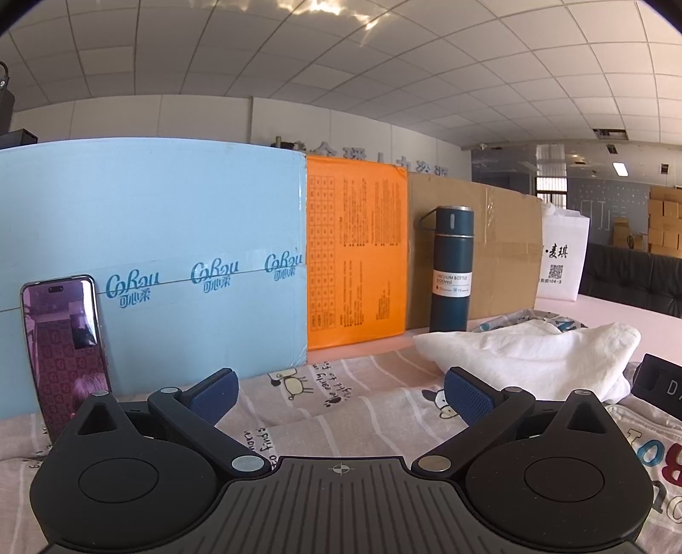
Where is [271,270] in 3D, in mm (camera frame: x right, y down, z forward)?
(-79, -26, 350)

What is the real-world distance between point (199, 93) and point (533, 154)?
5.411 m

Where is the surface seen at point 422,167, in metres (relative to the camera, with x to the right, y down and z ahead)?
(1.375, -2.187, 5.104)

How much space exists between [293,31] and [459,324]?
2813mm

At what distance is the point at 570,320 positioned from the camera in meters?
0.413

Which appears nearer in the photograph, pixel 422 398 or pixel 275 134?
pixel 422 398

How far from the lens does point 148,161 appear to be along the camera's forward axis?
0.231m

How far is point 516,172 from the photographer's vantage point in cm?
508.5

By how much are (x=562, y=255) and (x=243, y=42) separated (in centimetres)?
297.2

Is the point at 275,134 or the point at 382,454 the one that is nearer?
the point at 382,454

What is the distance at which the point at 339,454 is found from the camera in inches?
8.69

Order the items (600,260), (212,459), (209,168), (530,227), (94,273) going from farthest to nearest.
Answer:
(600,260) → (530,227) → (209,168) → (94,273) → (212,459)

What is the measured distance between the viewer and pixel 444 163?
534.4cm

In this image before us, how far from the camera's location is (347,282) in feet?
1.566

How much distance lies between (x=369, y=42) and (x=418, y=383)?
3026 mm

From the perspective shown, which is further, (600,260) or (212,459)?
(600,260)

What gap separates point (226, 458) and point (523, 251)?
73.3 centimetres

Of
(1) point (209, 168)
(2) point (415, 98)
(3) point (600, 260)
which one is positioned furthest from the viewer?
(2) point (415, 98)

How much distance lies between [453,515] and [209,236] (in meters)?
0.305

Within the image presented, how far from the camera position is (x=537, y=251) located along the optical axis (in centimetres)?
65.5

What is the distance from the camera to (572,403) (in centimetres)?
7.7

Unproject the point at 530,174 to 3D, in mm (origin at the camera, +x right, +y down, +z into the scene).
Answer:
(3517, -2233, 4906)

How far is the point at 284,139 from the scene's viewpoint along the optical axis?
3778 millimetres
